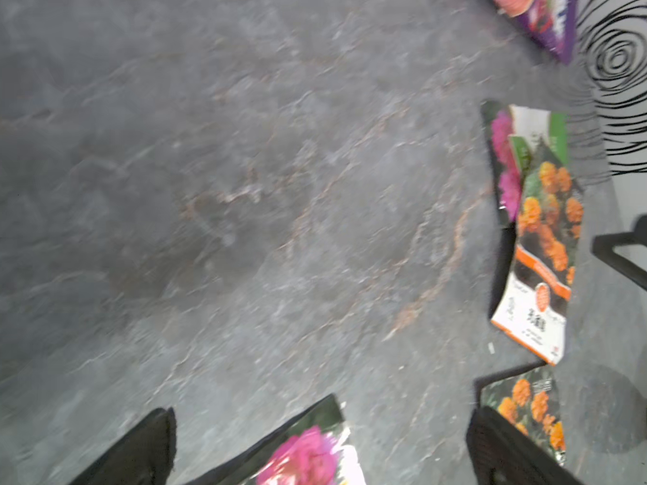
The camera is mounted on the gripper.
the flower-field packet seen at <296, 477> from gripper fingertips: 0.084 meters
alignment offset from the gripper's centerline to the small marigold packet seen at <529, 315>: 0.178 meters to the right, then 0.091 meters down
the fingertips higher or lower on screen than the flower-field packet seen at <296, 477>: higher
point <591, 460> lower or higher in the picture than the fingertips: lower
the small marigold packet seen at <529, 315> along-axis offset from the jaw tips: 0.153 meters
